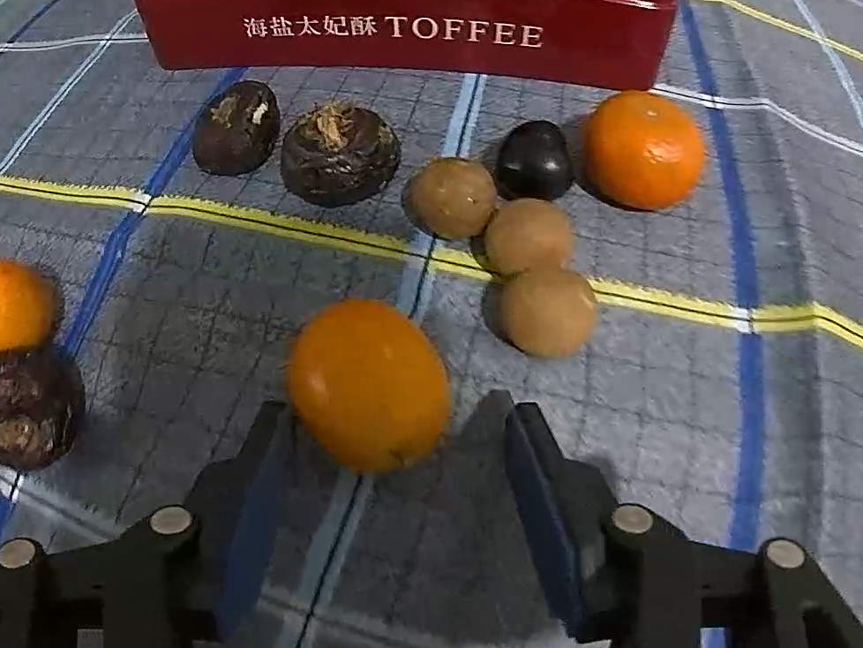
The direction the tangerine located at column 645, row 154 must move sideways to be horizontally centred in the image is left.
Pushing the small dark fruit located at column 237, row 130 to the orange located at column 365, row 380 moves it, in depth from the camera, closer
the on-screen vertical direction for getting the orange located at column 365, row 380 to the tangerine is up
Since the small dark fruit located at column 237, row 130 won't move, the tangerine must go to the left in the image to meet it.
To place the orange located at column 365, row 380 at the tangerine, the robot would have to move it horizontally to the right in the image.
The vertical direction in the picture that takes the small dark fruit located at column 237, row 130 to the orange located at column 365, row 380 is down.
